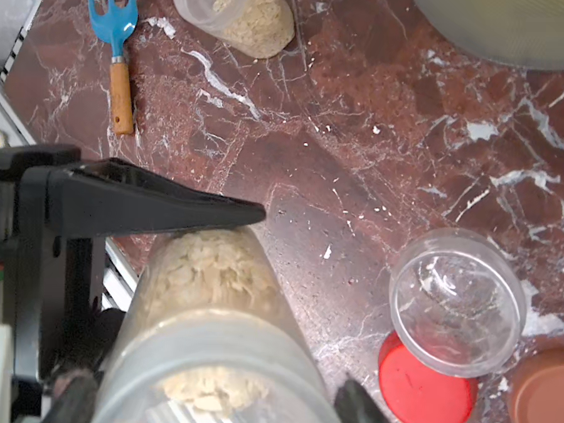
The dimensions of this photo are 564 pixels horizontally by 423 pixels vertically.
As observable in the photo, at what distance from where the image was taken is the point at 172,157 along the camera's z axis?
0.471 m

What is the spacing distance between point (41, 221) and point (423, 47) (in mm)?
339

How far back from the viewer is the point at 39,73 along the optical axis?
54.7cm

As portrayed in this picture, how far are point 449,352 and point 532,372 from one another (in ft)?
0.397

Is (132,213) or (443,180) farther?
(443,180)

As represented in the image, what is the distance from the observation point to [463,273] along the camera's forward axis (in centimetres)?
26.5

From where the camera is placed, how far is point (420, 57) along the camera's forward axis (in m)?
0.374

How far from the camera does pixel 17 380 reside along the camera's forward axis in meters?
0.146

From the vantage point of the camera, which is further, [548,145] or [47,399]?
[548,145]

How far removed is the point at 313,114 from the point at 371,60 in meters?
0.068

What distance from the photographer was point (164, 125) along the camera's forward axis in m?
0.473

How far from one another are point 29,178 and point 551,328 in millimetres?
370

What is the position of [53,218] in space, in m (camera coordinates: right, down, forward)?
(-0.078, 0.002, 0.134)

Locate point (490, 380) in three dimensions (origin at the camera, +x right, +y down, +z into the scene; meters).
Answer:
(0.155, 0.118, 0.378)

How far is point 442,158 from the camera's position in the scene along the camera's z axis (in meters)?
0.375

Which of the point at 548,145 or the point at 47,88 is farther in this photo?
the point at 47,88

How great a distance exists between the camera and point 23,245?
13.5 cm

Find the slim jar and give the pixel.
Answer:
(210, 292)
